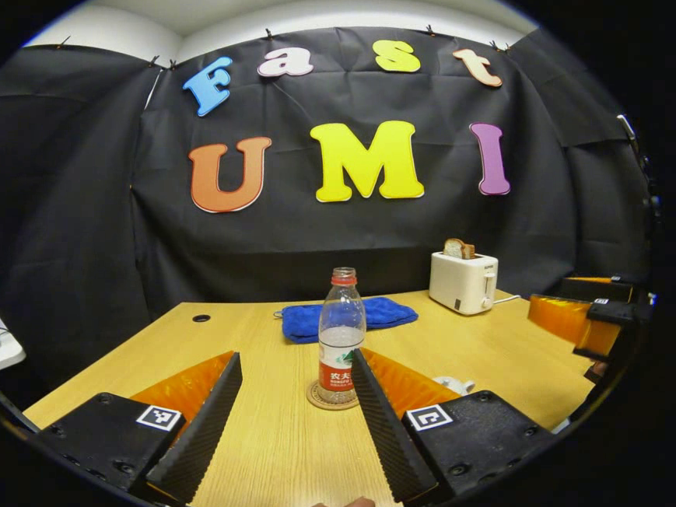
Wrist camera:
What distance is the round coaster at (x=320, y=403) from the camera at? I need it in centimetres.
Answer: 28.2 centimetres
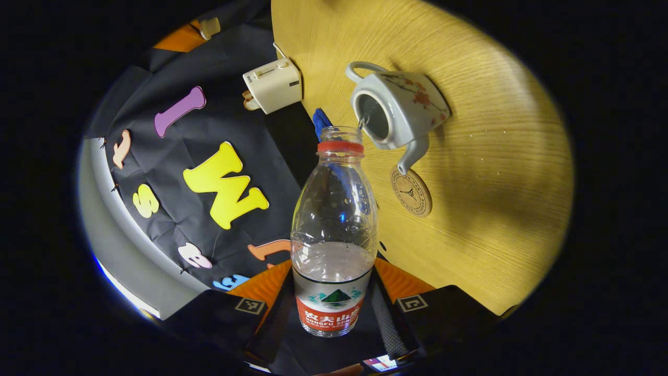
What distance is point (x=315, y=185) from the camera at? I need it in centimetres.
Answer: 9.5 centimetres
